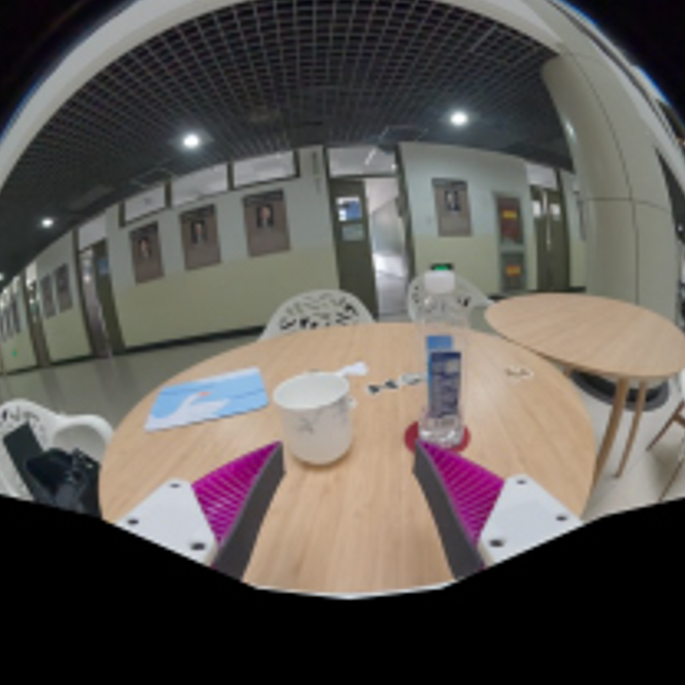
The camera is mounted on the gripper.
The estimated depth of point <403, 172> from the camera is 3.71 metres.
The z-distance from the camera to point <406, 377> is 0.56 metres.
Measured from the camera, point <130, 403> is 2.30 metres away.
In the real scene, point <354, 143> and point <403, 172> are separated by 0.87 metres, point to point.
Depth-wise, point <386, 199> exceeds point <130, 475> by 3.59 metres.
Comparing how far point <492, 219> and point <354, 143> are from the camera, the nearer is point <354, 143>.
